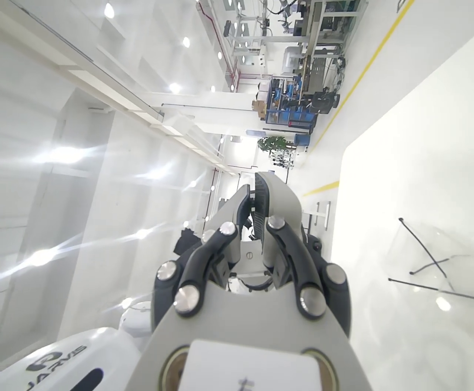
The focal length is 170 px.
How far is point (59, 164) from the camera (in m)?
3.394
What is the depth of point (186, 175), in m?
6.356
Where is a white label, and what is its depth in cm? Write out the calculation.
Position in the image: (214, 366)
Opposite edges: (185, 365), (317, 365)
Size in the image = 317 - 185 = 132 px
Actual size ≈ 3.7 cm
Distance from the camera = focal length × actual size / size in the image = 170 × 3.7 / 132 = 4.8 cm
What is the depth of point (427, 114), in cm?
29.8
